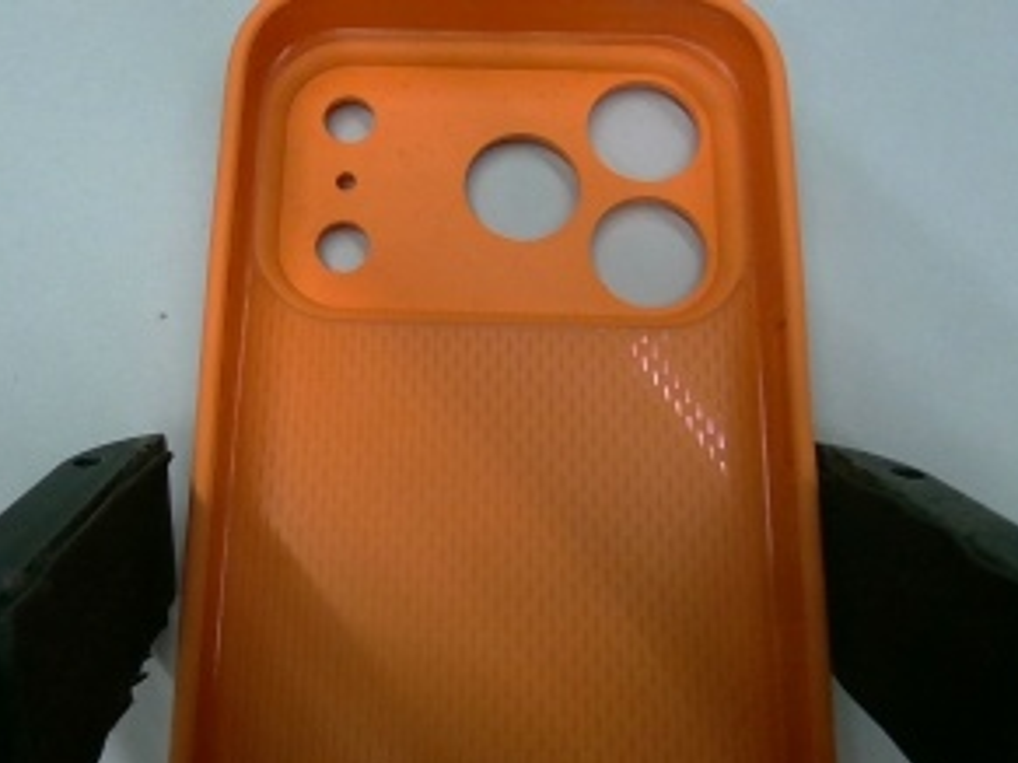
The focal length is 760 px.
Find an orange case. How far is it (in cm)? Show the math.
Position in the image: (505, 652)
Endpoints: (201, 420), (806, 420)
Span in the image = 806 − 201 = 605 px
True span ≈ 6.8 cm
Distance = focal length × true span ÷ span in the image = 760 × 6.8 ÷ 605 = 8.5 cm
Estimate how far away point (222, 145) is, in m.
0.093
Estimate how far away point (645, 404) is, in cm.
9.1
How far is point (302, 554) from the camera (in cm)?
8.8
